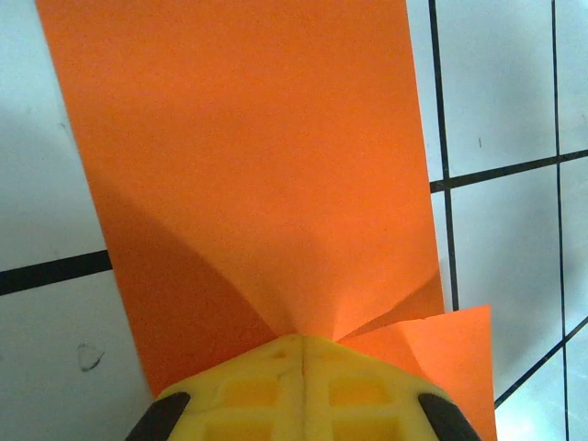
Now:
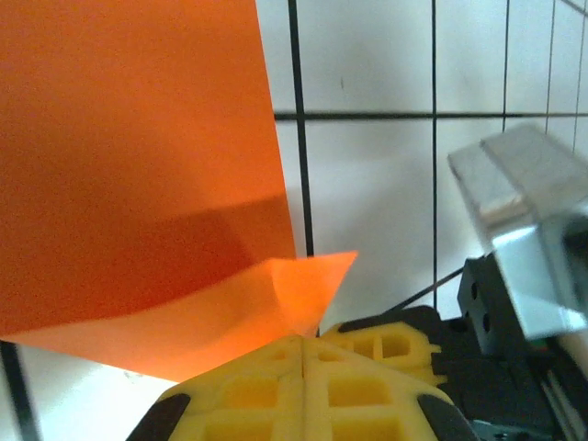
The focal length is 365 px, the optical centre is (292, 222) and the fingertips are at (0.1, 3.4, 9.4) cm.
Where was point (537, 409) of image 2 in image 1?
out of view
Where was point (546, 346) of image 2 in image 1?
out of view
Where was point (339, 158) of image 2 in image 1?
[478, 219]
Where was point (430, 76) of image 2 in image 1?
[553, 121]
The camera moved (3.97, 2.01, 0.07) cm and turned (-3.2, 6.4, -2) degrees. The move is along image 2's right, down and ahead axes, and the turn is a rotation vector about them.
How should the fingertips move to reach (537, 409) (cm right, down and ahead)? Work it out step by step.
Same point in image 1: out of view, so can't triangulate
Estimated depth ≈ 9.7 cm
Right of the camera = (x - centre x) · depth / focal length = (537 - 292) · 9.7 / 365 = 6.5 cm
Down from the camera = (y - centre y) · depth / focal length = (409 - 222) · 9.7 / 365 = 5.0 cm
From the fingertips = (right, down, depth) - fingertips = (6.5, 5.0, 9.7) - (0.1, 3.4, 9.4) = (6.4, 1.6, 0.3) cm
Between the fingers? no
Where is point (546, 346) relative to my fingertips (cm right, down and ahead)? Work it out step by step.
Same point in image 1: out of view, so can't triangulate
Estimated depth ≈ 11.1 cm
Right of the camera = (x - centre x) · depth / focal length = (546 - 292) · 11.1 / 365 = 7.7 cm
Down from the camera = (y - centre y) · depth / focal length = (346 - 222) · 11.1 / 365 = 3.8 cm
From the fingertips = (right, down, depth) - fingertips = (7.7, 3.8, 11.1) - (0.1, 3.4, 9.4) = (7.6, 0.4, 1.7) cm
Between the fingers? no
